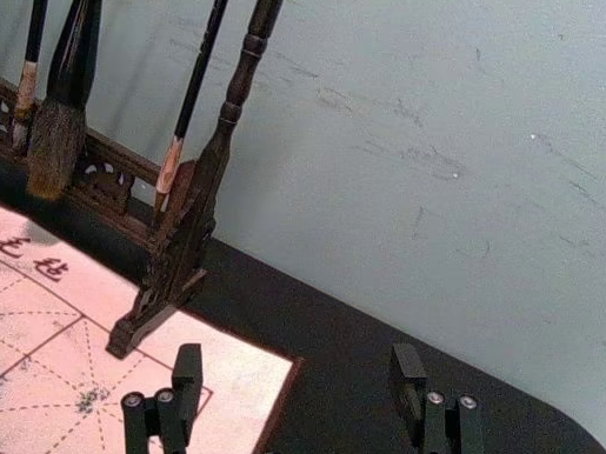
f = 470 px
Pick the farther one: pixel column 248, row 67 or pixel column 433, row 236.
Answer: pixel column 433, row 236
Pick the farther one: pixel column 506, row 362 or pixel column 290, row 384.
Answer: pixel column 506, row 362
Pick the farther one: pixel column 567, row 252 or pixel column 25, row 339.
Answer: pixel column 567, row 252
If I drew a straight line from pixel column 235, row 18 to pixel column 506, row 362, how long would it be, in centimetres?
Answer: 38.4 centimetres
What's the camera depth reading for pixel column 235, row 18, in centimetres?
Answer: 37.8 centimetres
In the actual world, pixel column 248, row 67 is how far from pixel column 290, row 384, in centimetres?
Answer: 20.9 centimetres
